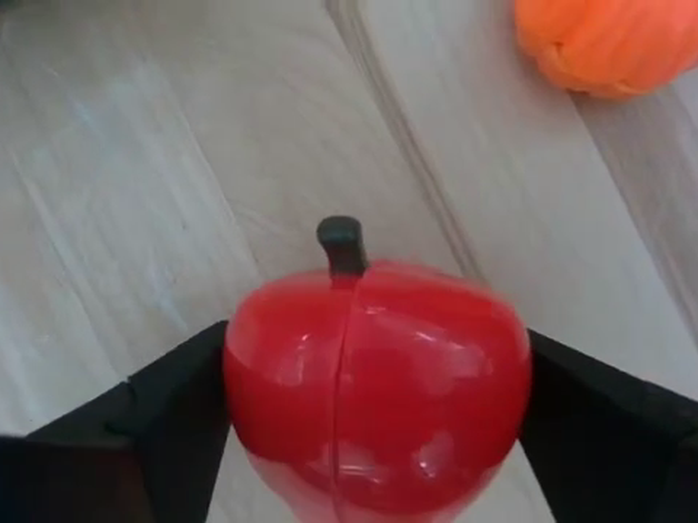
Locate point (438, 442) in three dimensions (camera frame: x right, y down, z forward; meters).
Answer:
(0.013, 0.027, 0.070)

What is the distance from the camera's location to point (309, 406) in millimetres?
71

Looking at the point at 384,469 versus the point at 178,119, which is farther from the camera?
the point at 178,119

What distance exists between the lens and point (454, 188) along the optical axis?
0.124m

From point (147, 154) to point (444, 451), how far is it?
10.2 cm

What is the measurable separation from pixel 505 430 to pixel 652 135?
0.316 feet

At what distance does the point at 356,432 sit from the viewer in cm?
7.0

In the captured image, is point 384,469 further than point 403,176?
No

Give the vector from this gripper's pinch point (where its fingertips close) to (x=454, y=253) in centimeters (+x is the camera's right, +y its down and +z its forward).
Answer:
(2.1, -2.2, 1.4)

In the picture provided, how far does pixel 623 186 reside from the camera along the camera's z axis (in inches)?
4.95

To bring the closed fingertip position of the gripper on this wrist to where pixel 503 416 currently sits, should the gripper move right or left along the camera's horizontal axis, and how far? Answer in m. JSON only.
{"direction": "right", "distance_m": 0.018}

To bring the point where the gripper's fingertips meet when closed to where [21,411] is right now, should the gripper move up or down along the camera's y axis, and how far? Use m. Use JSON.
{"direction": "down", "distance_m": 0.019}

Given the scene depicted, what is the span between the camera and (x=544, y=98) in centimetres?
12.6

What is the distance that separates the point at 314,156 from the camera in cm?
12.3

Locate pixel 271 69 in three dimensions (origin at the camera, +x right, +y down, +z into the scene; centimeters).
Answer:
(-2.1, -5.1, 12.4)

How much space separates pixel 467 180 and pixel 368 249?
31 mm

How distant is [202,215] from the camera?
0.401 ft

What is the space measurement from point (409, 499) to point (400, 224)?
6.9 centimetres

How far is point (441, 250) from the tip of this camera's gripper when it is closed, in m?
0.032

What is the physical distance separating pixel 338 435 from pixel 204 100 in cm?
9.4

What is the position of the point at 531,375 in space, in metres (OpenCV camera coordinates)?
(0.034, 0.021, 0.088)

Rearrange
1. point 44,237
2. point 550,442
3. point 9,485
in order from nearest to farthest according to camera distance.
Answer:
point 9,485 → point 550,442 → point 44,237

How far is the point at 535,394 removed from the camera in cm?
8.9

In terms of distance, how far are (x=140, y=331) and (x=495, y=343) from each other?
9.0cm

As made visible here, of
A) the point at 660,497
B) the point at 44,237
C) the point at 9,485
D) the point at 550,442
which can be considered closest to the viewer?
the point at 9,485

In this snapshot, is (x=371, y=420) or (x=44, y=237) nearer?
(x=371, y=420)

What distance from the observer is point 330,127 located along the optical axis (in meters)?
0.124
